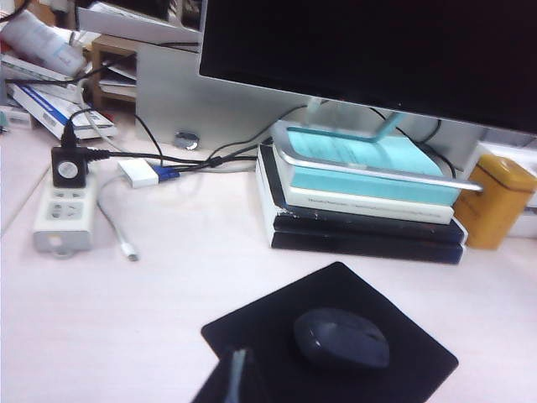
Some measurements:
To center on the mouse located at (341,337), the arm must translate right.
The gripper's remaining advance to be level with the mouse located at (341,337) is 0.189m.
